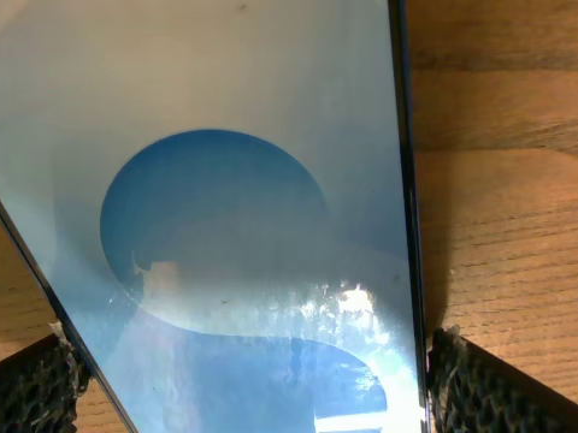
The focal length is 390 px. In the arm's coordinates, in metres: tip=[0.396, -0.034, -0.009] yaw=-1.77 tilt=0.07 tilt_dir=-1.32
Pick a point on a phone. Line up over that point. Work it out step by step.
Phone: at (180, 131)
Going straight down, the gripper lands at: (257, 355)
Gap right in the image ≈ -0.014 m
Gap up in the image ≈ 0.054 m
Image right, in the arm's axes = (cos(yaw), sin(yaw)) = (cos(-1.77), sin(-1.77)) = (-0.198, -0.980)
Image up, in the arm's axes = (-sin(yaw), cos(yaw)) = (0.980, -0.198)
Move = gap right × image right + gap up × image up = -0.014 × (-0.198, -0.980) + 0.054 × (0.980, -0.198) = (0.056, 0.003) m
New position = tip + move = (0.396, -0.034) + (0.056, 0.003) = (0.452, -0.031) m
Distance to move = √(0.056² + 0.003²) = 0.056 m
Already lined up (within 0.02 m)? 0.056 ≥ 0.02, so no
